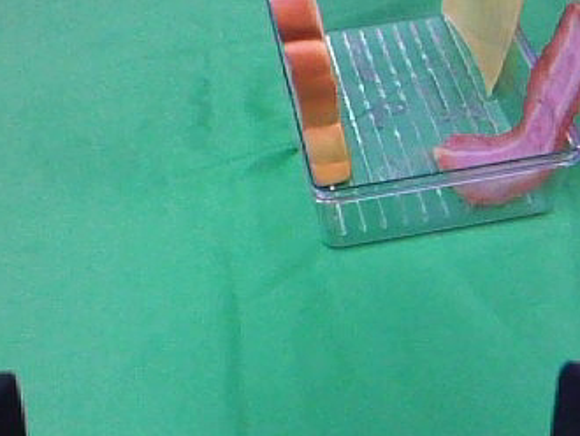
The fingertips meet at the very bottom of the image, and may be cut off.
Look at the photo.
1. Measure how far the green cloth at x=78, y=259 is from the gripper's fingertips.
[A] 13.9 in [B] 7.7 in
A
